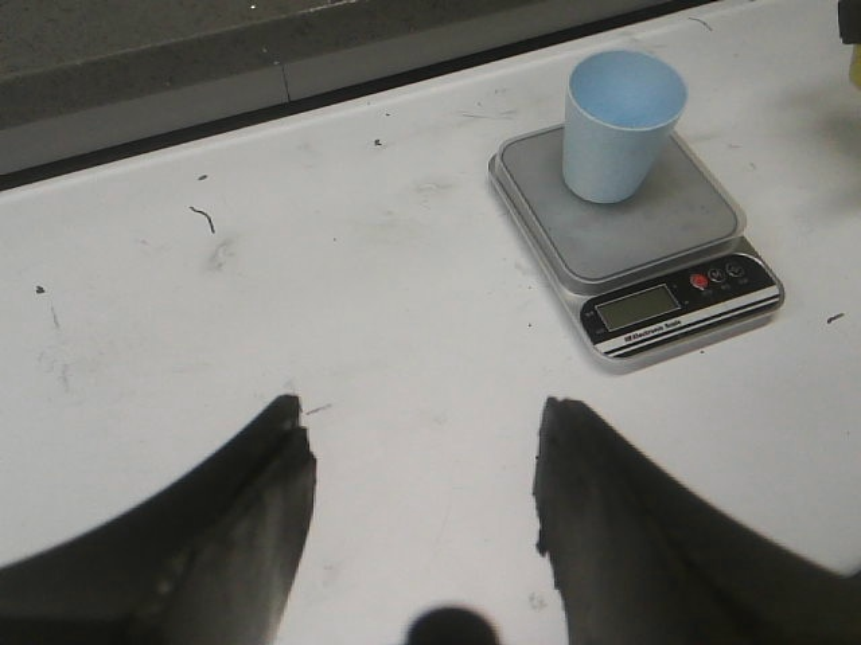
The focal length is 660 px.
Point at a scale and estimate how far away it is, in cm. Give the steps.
Pixel: (655, 274)
Endpoints: (550, 280), (717, 185)
Apparent size = √((717 - 550)² + (280 - 185)²) = 192 px
Physical size ≈ 14.5 cm
Depth = focal length · physical size / apparent size = 660 · 14.5 / 192 = 49.8 cm
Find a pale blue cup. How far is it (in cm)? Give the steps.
Pixel: (626, 100)
Endpoints: (566, 99), (661, 150)
Apparent size = √((661 - 566)² + (150 - 99)²) = 108 px
Physical size ≈ 7.0 cm
Depth = focal length · physical size / apparent size = 660 · 7.0 / 108 = 42.8 cm
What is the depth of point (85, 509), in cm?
39.2
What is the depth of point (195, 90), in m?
0.534
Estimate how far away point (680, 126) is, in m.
0.574
